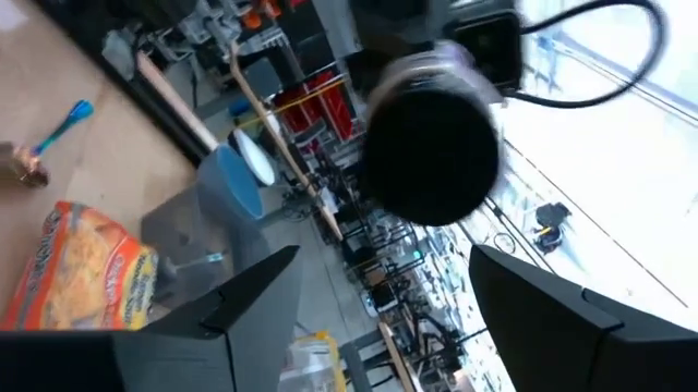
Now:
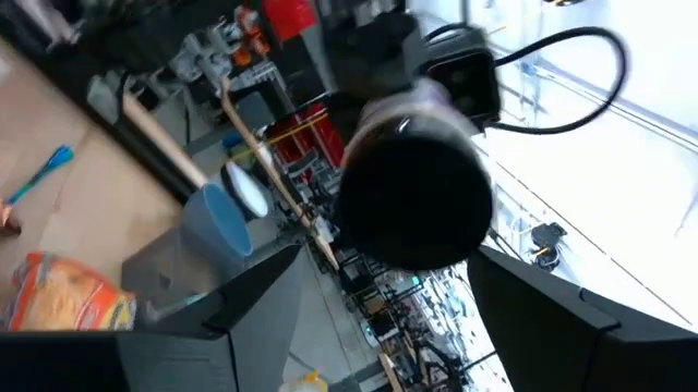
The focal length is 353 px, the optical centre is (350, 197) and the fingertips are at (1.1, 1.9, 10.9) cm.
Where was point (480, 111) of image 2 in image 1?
[500, 80]
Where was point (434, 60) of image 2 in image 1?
[460, 22]
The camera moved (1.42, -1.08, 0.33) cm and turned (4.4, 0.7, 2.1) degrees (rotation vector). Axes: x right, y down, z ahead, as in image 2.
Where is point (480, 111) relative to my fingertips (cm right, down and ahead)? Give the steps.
In image 1: (500, 80)
Lens distortion: small
Without the rotation = (500, 80) rotated by (-4.4, -0.7, -2.1) degrees = (488, 105)
Disparity in x = 488 − 480 = 8 px, too small to triangulate
Estimated depth ≈ 25.1 cm
Right of the camera = (x − centre x) × depth ÷ focal length = (480 − 350) × 25.1 ÷ 353 = 9.2 cm
Down from the camera = (y − centre y) × depth ÷ focal length = (111 − 197) × 25.1 ÷ 353 = -6.1 cm
Offset = (right, down, depth) − fingertips = (9.2, -6.1, 25.1) − (1.1, 1.9, 10.9) = (8.1, -8.0, 14.2) cm
Is that point where the fingertips would close? no
